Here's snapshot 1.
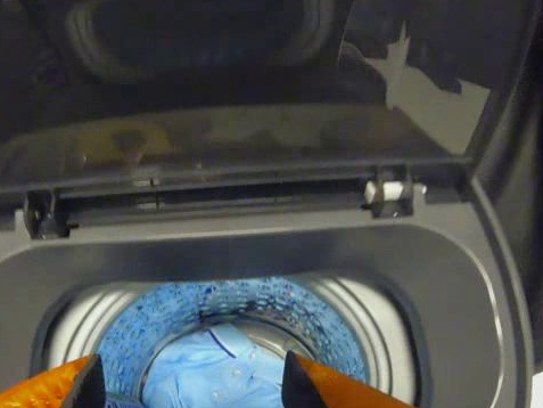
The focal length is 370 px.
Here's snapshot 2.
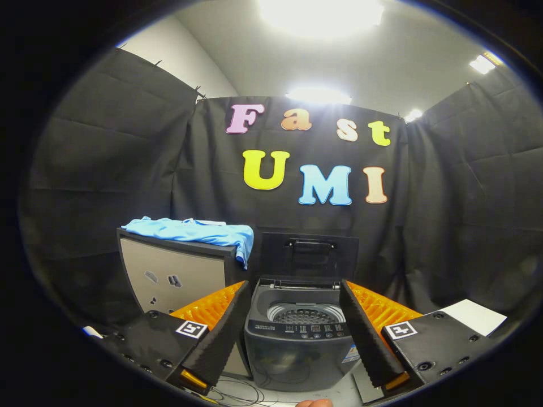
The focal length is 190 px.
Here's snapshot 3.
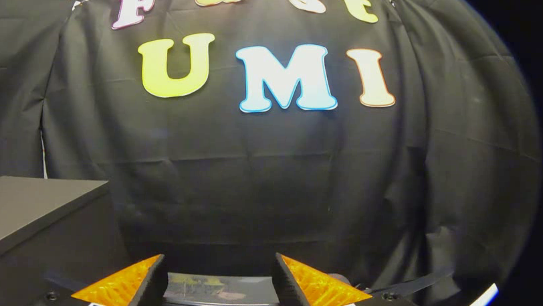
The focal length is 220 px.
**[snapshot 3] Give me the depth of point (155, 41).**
28.2 inches.

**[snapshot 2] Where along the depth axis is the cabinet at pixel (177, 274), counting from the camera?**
16.2 inches.

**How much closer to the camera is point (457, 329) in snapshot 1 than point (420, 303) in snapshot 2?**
18.9 inches.

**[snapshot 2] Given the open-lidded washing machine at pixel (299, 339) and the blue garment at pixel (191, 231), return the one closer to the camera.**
The open-lidded washing machine.

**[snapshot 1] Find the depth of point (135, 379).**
9.1 inches.

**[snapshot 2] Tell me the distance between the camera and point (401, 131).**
45.0 inches.

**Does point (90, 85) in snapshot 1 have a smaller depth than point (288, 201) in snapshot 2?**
Yes.

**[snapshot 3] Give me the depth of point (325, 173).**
30.9 inches.

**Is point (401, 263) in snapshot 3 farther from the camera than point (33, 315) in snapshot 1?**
Yes.

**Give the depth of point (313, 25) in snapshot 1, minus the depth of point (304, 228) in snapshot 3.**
-24.8 inches.

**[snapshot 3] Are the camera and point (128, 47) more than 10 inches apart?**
Yes.

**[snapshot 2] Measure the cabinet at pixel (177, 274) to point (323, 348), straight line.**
16.9 inches.

